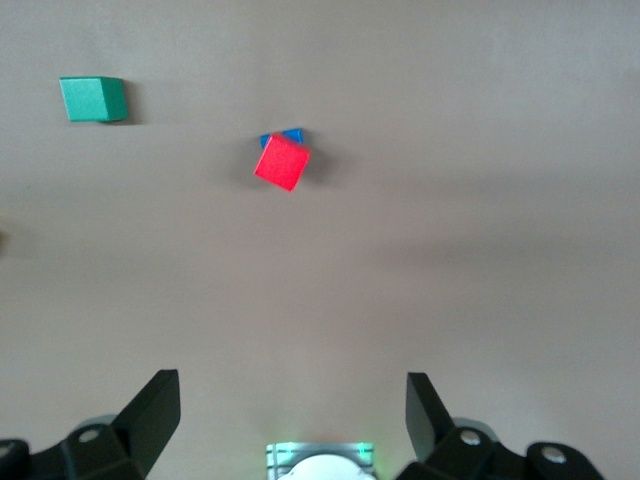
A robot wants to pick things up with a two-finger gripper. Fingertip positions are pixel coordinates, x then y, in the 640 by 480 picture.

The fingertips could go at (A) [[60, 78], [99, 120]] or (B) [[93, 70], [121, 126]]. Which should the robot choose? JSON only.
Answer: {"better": "B", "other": "finger_hits_object"}

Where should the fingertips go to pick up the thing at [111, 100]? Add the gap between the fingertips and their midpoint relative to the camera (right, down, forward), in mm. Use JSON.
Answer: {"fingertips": [[89, 69], [107, 128]], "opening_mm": 70, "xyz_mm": [-277, -176, 475]}

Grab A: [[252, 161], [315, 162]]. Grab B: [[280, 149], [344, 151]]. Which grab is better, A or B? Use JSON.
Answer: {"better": "A", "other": "finger_hits_object"}

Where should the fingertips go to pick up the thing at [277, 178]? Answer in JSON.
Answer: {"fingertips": [[256, 146], [310, 172]]}

